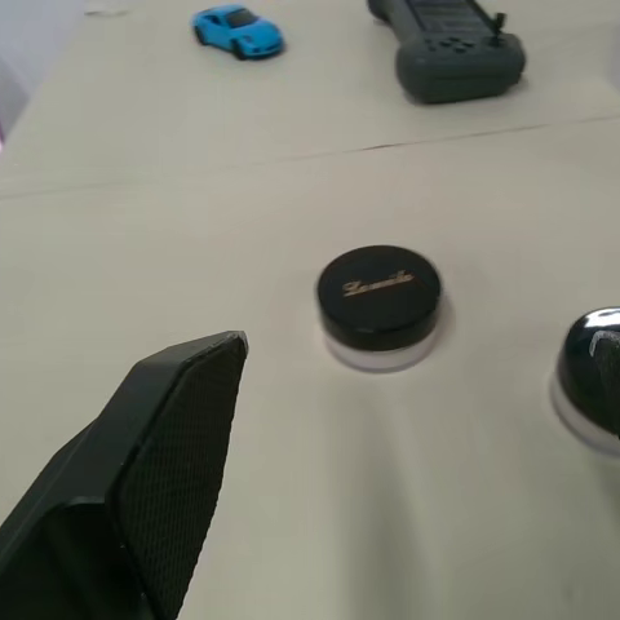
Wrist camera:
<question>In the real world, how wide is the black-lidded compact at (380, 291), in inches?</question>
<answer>1.9 inches.</answer>
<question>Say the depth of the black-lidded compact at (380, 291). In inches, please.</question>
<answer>8.3 inches.</answer>
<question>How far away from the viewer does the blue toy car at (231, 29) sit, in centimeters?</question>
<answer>44.0 centimeters.</answer>
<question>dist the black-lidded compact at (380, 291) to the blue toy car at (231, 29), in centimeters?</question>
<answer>35.1 centimeters.</answer>
